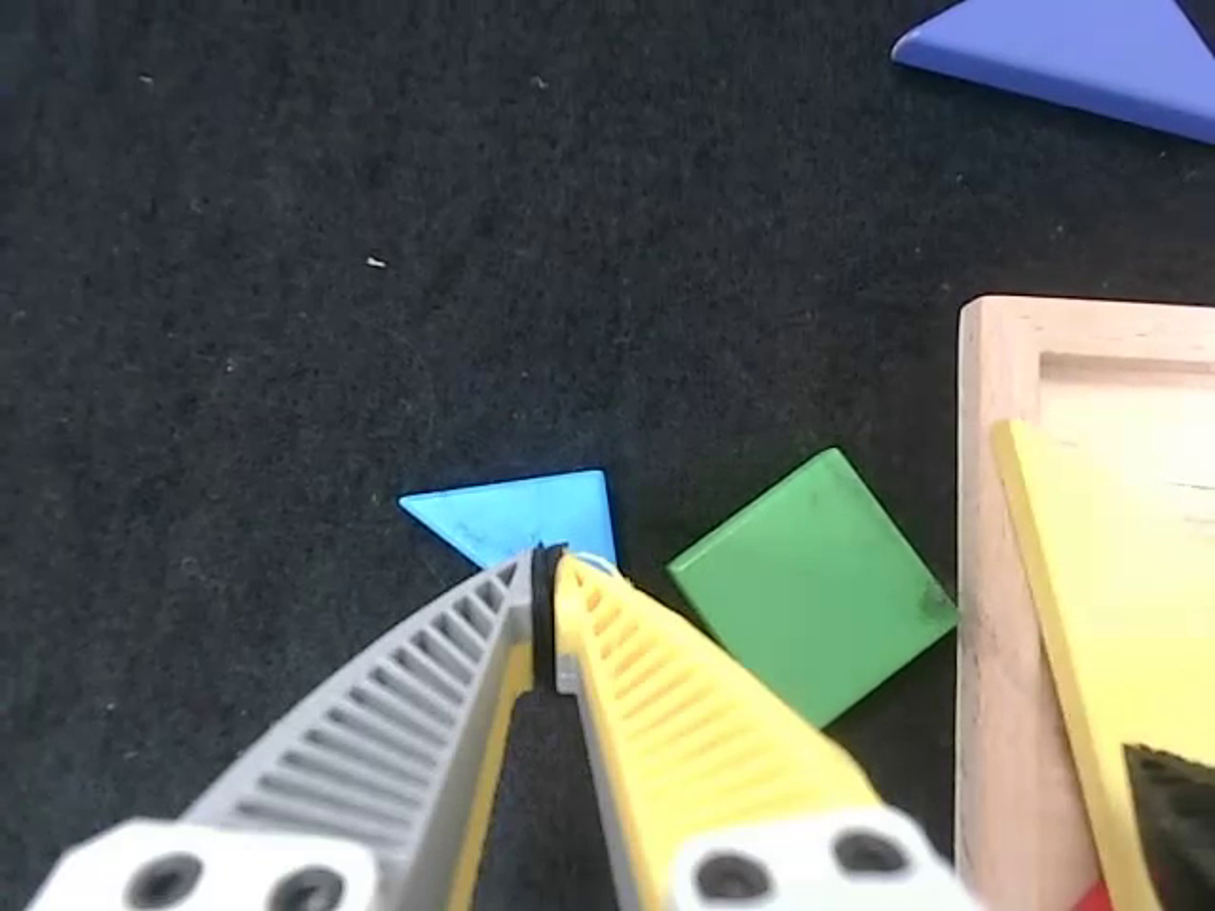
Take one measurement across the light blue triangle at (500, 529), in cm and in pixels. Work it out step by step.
Physical size ≈ 2.8 cm
Opposite edges: (442, 537), (609, 515)
Size in pixels = √((609 - 442)² + (537 - 515)²) = 168 px
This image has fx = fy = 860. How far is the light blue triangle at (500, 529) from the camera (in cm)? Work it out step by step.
Distance = focal length × physical size / size in pixels = 860 × 2.8 / 168 = 14.3 cm
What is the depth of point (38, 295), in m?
0.151
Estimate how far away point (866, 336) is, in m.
0.154
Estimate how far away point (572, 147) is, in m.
0.158
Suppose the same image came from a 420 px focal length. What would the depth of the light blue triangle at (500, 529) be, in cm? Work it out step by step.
Distance = focal length × physical size / size in pixels = 420 × 2.8 / 168 = 7.0 cm
